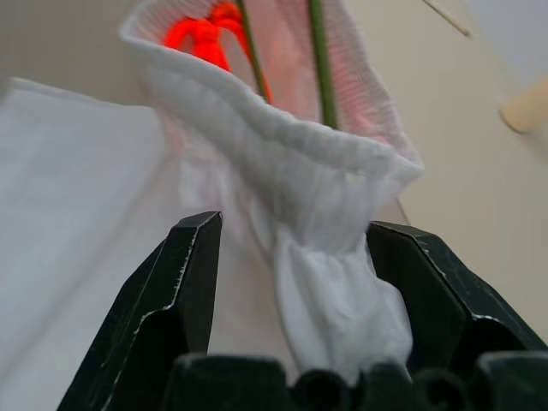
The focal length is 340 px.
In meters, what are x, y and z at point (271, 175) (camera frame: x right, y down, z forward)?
(0.000, -0.007, 0.081)

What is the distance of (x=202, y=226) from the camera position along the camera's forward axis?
7.6cm

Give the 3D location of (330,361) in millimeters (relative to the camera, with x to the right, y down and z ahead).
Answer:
(13, 33, 70)

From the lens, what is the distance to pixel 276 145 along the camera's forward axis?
78 mm

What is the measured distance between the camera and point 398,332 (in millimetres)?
69

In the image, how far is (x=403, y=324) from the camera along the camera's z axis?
0.070 meters

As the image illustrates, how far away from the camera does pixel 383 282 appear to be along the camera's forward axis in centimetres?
7.5

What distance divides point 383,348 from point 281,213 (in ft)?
0.118

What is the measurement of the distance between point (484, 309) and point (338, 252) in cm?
3.0

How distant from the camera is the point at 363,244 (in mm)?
78

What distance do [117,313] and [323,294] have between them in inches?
1.64

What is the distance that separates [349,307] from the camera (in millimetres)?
73

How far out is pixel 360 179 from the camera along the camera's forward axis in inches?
2.98

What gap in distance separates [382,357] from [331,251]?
24 mm

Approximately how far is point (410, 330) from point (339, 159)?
1.52 inches

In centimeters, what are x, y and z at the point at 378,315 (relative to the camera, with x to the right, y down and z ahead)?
(2.3, 2.3, 7.1)

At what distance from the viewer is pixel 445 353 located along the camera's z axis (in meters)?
0.062

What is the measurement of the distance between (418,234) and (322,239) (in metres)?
0.021
